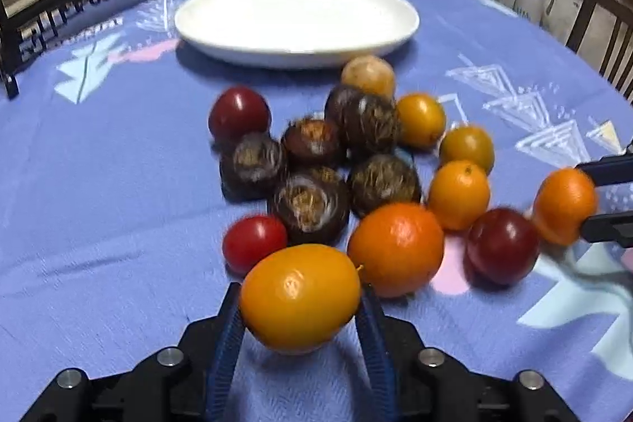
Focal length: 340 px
Before the grasp: does the pale yellowish round fruit @ 299,295 fit within a 2 cm grip aperture?
A) Yes
B) No
=> B
Work out how far the oval orange fruit @ 395,247 is from the camera's viewpoint.
A) 13.1 cm
B) 18.9 cm
=> A
Of the white plate and the pale yellowish round fruit @ 299,295, which sits deeper in the scene?
A) the pale yellowish round fruit
B) the white plate
=> B
